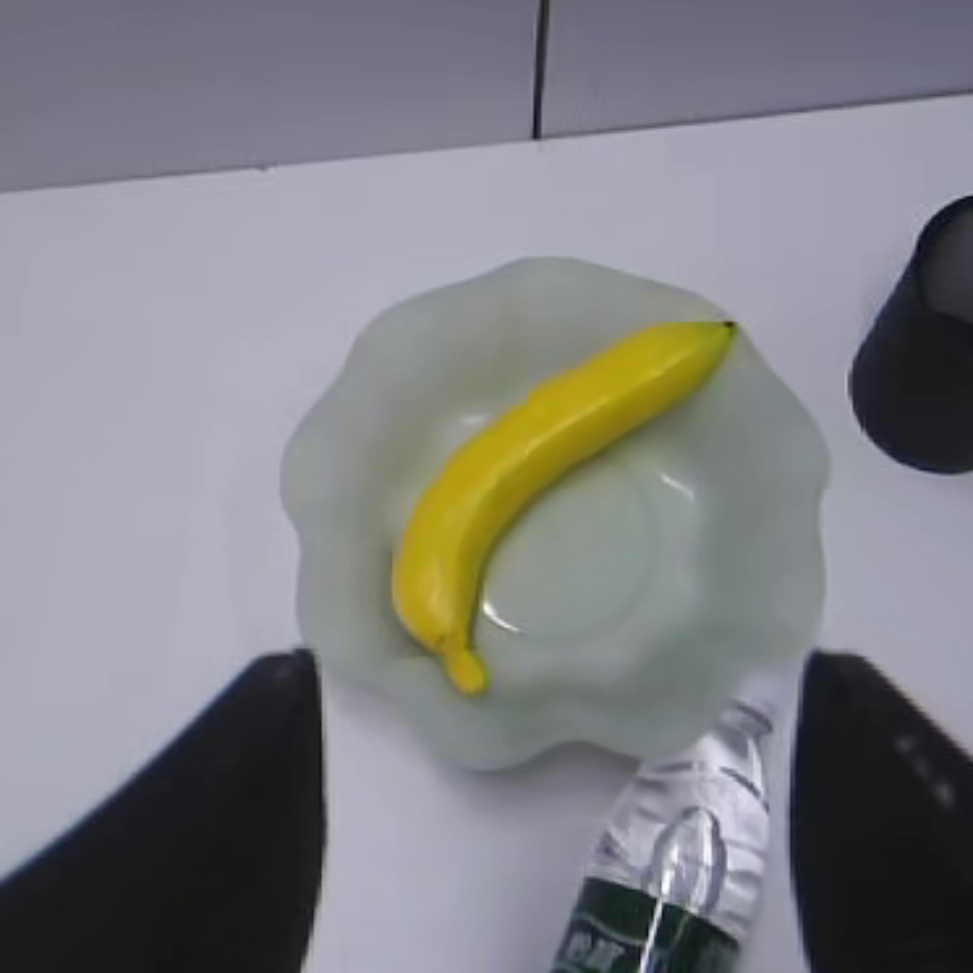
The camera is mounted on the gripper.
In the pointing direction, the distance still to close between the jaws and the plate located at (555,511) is 0.400 meters.
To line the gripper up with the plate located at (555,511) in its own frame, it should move 0.006 meters to the right and 0.167 meters down.
